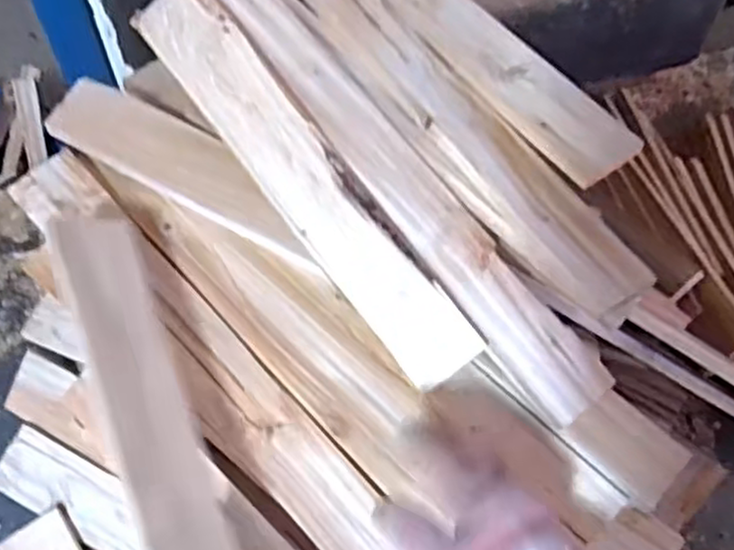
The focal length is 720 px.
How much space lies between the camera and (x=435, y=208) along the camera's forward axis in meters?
0.63

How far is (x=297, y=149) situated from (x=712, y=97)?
0.70 m

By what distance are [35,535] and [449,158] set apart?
0.52 meters

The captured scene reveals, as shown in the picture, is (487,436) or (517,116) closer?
(487,436)

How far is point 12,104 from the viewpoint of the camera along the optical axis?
131.3 cm

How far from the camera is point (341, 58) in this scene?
0.68m

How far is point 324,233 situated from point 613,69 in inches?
18.12

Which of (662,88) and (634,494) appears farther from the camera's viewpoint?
(662,88)

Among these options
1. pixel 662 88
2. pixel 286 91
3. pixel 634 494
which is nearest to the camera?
pixel 634 494

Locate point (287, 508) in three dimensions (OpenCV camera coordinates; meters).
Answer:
(-0.068, 0.197, 0.582)

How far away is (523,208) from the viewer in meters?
0.64

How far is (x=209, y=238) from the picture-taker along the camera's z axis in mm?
662

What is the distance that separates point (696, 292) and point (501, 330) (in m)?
0.32

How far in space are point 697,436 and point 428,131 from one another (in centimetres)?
45.0

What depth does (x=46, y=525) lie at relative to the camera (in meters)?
0.64

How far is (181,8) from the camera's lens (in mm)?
634

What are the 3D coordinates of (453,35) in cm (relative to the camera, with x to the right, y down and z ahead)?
(7.9, -22.3, 73.7)

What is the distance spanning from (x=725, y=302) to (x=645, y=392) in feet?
0.40

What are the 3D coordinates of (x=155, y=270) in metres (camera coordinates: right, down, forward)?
(-0.190, -0.003, 0.640)

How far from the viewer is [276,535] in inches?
24.01

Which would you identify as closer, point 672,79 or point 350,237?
point 350,237

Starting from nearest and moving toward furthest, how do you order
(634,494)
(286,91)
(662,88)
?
(634,494) → (286,91) → (662,88)

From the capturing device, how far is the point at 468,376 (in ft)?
1.96
